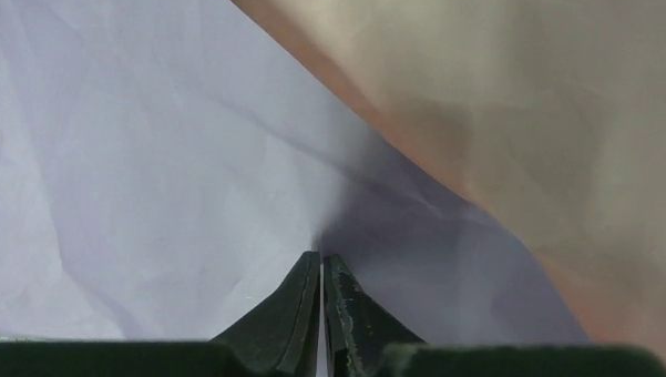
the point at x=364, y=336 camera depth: 3.2 inches
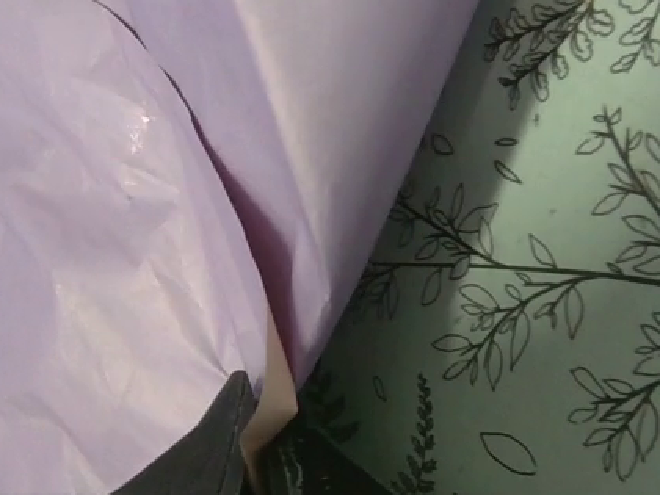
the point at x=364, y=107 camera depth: 4.6 inches
